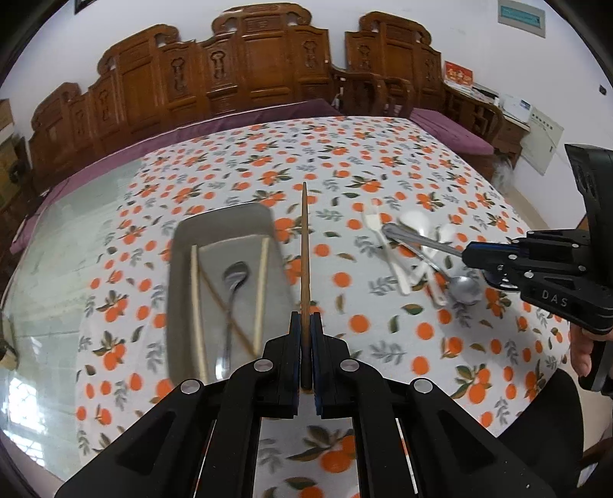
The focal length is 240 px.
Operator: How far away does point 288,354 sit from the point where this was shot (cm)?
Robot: 8.6 cm.
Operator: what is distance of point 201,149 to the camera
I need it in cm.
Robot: 51.5 cm.
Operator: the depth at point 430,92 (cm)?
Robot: 115.5 cm.
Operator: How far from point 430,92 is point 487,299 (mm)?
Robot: 1554 mm.
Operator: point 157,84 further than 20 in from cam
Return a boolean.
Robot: True
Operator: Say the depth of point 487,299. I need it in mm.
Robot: 245 mm.
